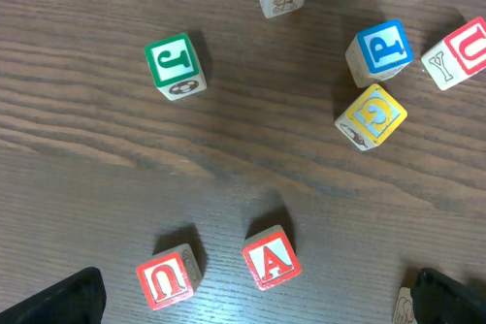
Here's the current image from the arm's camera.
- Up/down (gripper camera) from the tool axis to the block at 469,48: Up.
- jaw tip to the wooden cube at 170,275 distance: 12.0 cm.
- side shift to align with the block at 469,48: 13.8 cm to the right.
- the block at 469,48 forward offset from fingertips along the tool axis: 14.6 cm.
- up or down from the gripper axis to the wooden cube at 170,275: Down.
